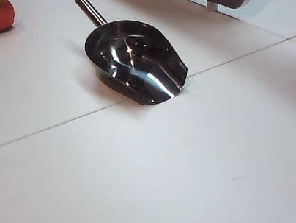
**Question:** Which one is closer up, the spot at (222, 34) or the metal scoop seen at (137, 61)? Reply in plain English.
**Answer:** Going with the metal scoop seen at (137, 61).

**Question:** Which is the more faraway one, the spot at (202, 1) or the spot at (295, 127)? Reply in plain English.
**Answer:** The spot at (202, 1) is the more distant one.

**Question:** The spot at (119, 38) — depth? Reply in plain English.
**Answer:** The camera is 20.6 inches from the spot at (119, 38).

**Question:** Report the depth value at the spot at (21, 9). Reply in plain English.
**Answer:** 32.5 inches from the camera.

